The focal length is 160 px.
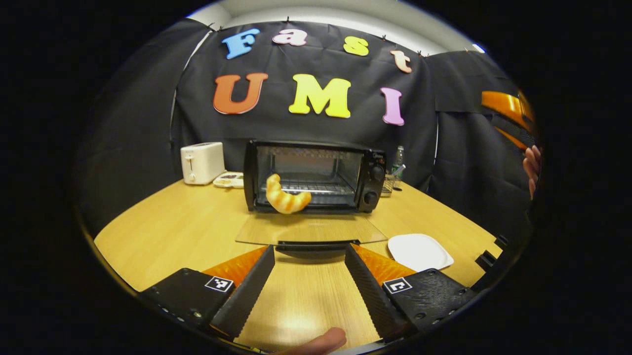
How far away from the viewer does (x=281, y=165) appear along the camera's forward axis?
20.18 inches

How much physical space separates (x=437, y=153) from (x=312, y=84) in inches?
36.56

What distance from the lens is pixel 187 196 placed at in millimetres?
360

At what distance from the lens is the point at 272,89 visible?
0.67 meters

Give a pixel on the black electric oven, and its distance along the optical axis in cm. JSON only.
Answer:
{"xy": [375, 172], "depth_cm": 33.5}

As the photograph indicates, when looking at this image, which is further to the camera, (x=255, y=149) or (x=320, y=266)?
(x=255, y=149)

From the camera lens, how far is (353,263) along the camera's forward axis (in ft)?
0.39

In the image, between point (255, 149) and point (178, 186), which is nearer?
point (255, 149)

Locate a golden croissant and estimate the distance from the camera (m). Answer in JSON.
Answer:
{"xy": [287, 195], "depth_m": 0.320}

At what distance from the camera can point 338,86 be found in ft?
2.32

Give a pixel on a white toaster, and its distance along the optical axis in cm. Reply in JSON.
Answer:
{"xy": [202, 163], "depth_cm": 44.5}

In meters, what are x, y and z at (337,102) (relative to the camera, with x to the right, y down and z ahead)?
(0.125, -0.472, 0.735)

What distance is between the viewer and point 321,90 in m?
0.70

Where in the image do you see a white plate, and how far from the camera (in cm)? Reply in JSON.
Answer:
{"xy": [419, 251], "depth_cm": 22.4}

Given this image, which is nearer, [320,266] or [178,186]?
[320,266]

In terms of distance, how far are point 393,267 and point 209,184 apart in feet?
1.96

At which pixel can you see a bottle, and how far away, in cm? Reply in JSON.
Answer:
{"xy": [399, 159], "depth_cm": 62.1}

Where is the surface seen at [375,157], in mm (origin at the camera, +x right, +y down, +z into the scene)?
(138, -60, 335)

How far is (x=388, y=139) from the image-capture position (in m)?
0.82

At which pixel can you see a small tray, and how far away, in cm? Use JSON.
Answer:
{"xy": [229, 179], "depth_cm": 51.9}

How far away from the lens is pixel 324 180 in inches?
20.24

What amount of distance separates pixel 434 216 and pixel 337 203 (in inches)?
12.47

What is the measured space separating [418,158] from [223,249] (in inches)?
42.74
